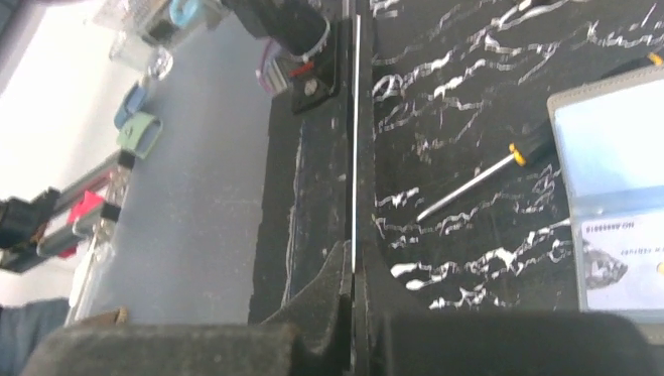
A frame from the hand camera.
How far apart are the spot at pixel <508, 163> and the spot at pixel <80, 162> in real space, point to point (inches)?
Looks like 90 inches.

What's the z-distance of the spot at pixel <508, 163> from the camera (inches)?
It's 12 inches away.

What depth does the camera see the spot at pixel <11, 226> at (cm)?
The spot at pixel <11, 226> sits about 92 centimetres away.

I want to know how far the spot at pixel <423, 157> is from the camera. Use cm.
It's 37 centimetres away.

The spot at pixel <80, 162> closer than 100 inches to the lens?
yes

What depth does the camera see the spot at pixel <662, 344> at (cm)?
Roughly 21 centimetres.

